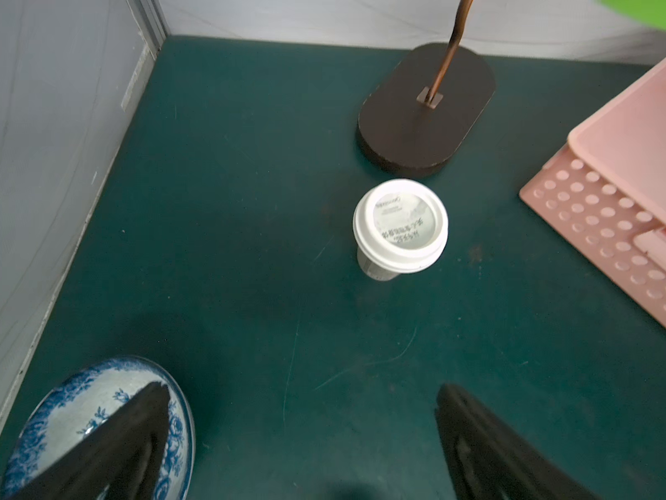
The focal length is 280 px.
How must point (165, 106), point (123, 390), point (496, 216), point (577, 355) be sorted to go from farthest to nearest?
point (165, 106), point (496, 216), point (577, 355), point (123, 390)

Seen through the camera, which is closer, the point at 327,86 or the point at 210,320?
the point at 210,320

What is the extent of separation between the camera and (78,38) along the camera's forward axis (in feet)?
0.949

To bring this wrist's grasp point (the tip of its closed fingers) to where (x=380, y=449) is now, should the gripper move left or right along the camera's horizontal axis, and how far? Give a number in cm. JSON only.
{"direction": "right", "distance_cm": 4.6}

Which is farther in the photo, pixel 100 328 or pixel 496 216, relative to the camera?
pixel 496 216

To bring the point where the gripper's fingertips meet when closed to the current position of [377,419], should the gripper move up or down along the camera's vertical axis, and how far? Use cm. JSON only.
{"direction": "down", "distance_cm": 8.2}

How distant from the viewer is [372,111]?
0.343m

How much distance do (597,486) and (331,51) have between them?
504mm

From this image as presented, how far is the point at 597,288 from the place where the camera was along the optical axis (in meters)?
0.294

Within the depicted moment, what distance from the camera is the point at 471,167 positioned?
1.117 feet

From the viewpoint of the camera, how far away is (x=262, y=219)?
11.60 inches

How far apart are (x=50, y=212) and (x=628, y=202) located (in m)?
0.542

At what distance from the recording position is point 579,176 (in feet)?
0.887

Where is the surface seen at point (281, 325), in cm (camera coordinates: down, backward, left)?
(6.5, -25.6, 4.9)

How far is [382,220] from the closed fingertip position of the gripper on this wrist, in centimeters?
15.3

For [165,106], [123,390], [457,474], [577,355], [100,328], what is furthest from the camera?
[165,106]

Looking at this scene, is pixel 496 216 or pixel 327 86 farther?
pixel 327 86

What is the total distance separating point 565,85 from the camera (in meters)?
0.403

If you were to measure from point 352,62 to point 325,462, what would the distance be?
44.1 cm

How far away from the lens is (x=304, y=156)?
1.080 ft

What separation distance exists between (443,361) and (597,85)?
0.418m

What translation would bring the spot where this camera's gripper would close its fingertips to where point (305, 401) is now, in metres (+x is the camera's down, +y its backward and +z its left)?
(0.071, -0.140, 0.014)

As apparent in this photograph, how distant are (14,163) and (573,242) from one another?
0.547 m

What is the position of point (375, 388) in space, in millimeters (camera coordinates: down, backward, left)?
(109, -245, -35)

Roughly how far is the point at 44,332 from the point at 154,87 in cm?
30.7

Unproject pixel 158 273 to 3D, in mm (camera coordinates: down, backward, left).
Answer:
(22, -263, 175)

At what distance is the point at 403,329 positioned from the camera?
0.872ft
